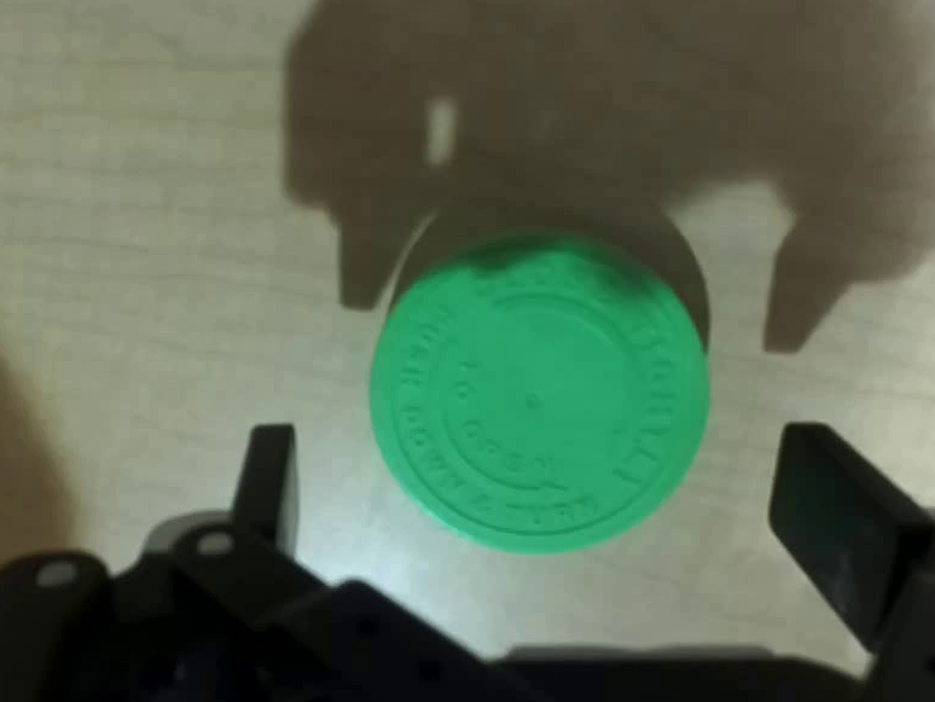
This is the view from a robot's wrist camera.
Prompt: For my lab report, what is the width of the lid? Answer in a sentence.
Response: To grasp the lid, the gripper must open about 7.0 cm.

Prompt: what depth is the lid at
Answer in a sentence.
Response: In camera coordinates, the lid has a depth of 18.6 cm.

